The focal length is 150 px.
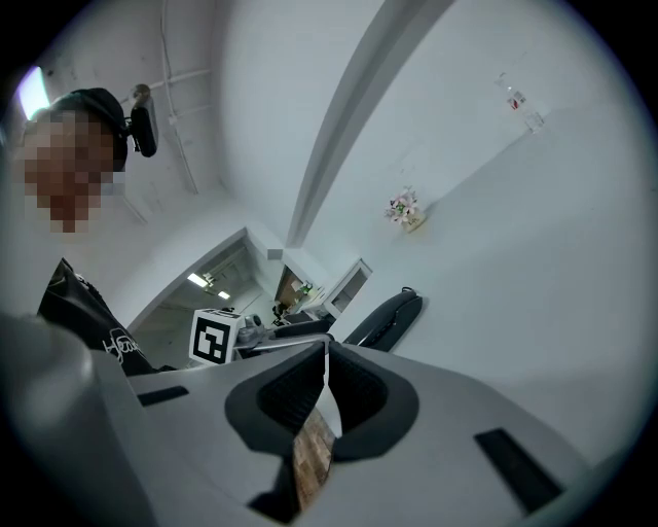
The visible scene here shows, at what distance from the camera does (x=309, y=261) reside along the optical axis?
1.946 meters

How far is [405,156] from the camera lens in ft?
2.104

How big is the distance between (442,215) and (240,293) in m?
5.711

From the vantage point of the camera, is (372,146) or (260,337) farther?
(372,146)

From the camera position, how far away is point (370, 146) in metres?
0.712

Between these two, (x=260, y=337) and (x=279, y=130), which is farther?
(x=279, y=130)

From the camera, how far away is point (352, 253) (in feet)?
4.633

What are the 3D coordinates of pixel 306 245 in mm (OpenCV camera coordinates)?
(-268, -211, 1835)

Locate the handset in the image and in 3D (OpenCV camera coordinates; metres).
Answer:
[382,319], at (0.084, 0.089, 0.230)

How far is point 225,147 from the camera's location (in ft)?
4.203

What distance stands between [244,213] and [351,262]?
160.9 cm

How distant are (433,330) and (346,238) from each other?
1173mm

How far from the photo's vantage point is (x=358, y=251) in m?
1.338

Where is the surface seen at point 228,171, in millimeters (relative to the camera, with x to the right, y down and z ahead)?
(-1249, -1141, 1569)

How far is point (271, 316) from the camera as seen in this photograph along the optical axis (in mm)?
4900

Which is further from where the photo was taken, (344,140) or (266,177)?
(266,177)

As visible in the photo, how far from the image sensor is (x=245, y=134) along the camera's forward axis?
983 millimetres

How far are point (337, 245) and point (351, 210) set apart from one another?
1.449 ft
